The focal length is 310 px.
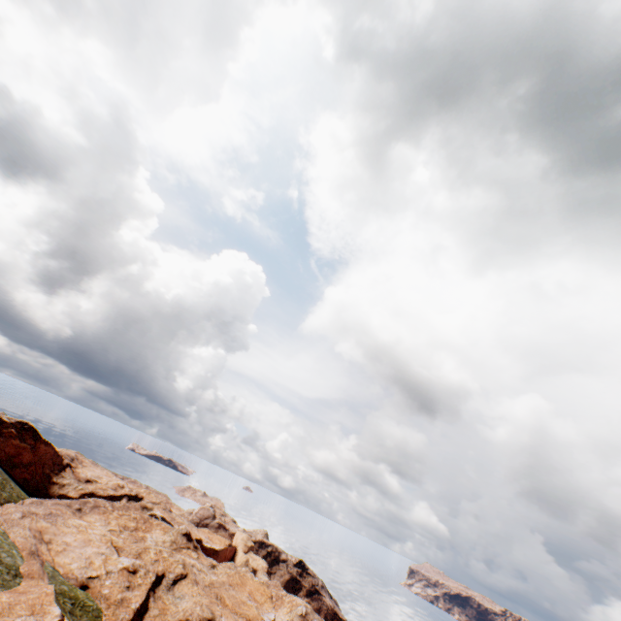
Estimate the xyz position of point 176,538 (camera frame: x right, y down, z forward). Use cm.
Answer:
(-2414, 4088, 5578)

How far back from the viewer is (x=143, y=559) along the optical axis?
3997cm

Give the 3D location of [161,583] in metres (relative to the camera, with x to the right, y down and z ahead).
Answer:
(-18.48, 33.90, 38.53)

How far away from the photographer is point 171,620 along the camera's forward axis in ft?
110

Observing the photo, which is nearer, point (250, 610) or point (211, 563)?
point (250, 610)

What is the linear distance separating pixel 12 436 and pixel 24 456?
14.7ft

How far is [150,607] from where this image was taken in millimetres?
34094

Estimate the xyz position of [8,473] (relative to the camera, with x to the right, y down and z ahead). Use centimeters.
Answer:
(-4758, 2574, 4888)

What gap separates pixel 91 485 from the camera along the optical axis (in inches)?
2672

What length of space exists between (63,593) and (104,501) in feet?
102

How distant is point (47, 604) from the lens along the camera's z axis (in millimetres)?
22797

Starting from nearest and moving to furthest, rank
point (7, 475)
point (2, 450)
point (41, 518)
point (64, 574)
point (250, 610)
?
point (64, 574), point (41, 518), point (250, 610), point (7, 475), point (2, 450)

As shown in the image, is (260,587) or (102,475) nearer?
(260,587)

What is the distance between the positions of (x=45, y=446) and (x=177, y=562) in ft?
114

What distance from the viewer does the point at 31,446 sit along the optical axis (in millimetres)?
54688

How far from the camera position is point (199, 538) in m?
67.2

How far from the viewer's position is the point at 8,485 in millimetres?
42719

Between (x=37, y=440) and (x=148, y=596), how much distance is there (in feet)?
126

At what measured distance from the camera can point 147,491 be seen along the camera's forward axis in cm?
7750

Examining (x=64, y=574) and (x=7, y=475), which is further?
(x=7, y=475)

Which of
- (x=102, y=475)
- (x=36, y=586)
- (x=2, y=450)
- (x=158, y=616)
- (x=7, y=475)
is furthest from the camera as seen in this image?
(x=102, y=475)

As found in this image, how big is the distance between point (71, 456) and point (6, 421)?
83.8 ft

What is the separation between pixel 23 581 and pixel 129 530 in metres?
30.0
